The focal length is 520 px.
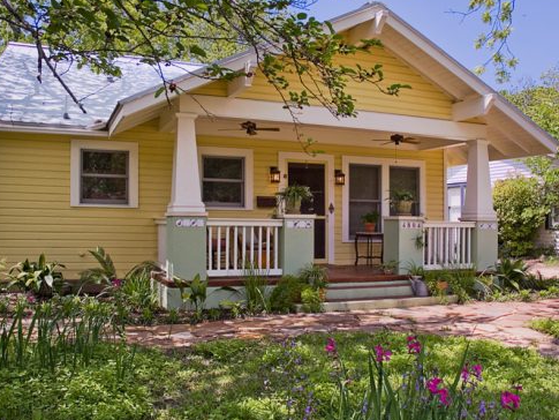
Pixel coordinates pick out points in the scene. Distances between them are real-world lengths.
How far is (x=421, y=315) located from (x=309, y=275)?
1.71m

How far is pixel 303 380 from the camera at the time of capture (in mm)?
3651

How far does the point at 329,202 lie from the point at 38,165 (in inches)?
213

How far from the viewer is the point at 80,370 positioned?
383 cm

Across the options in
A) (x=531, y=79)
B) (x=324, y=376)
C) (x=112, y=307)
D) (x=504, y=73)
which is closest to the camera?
(x=324, y=376)

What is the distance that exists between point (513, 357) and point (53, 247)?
286 inches

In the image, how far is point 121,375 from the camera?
149 inches

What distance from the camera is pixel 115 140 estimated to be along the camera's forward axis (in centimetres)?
909

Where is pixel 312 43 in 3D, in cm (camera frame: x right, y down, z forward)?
(29, -143, 444)

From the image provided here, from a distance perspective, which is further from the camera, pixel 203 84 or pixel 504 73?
pixel 504 73

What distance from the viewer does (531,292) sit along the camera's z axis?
8997 mm

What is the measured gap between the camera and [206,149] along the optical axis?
31.8ft

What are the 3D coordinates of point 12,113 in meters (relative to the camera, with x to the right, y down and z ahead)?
(-4.38, -1.58, 8.57)

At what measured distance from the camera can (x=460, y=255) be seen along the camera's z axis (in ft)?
30.8

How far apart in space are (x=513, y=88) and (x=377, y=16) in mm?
31176

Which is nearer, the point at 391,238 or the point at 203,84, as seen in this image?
the point at 203,84

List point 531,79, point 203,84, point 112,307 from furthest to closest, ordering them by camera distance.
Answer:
point 531,79
point 203,84
point 112,307

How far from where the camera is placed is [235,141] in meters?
9.91

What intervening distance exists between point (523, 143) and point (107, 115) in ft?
25.1

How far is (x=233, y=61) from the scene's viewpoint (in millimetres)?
7030

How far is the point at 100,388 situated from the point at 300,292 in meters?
4.30

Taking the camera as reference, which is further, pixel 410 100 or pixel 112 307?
pixel 410 100

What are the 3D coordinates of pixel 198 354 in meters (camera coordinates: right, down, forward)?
(-0.76, 1.36, 4.94)
